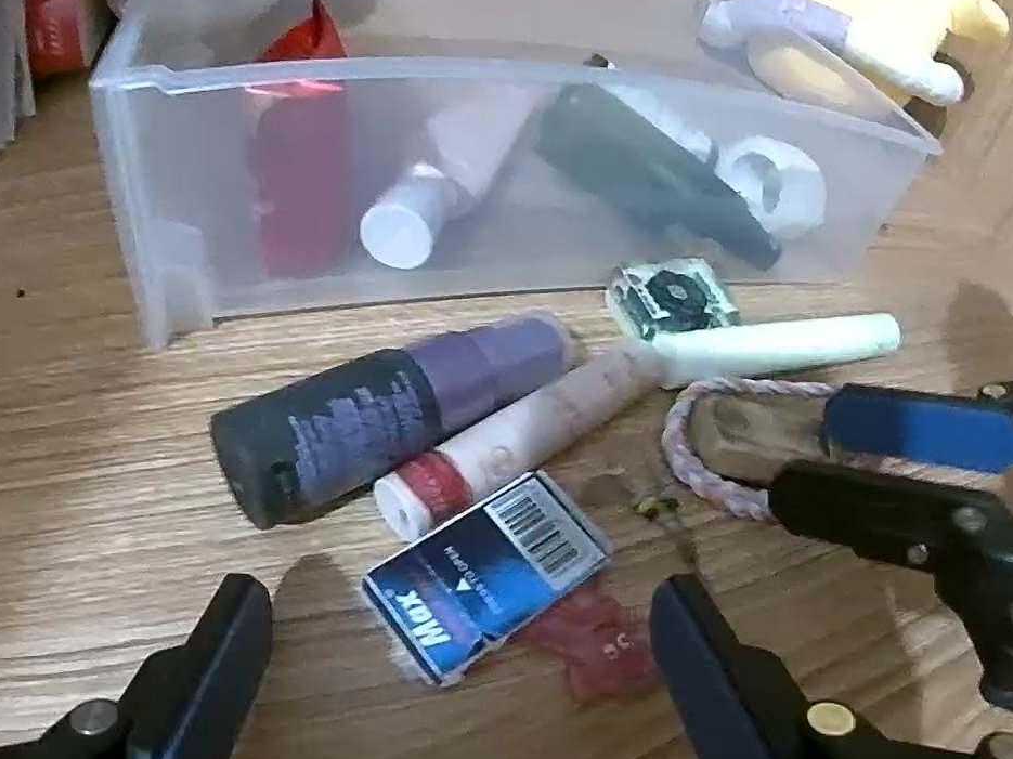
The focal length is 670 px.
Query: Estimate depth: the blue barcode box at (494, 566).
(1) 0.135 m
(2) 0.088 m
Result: 1
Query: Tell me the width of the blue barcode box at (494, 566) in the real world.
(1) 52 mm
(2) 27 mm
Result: 2
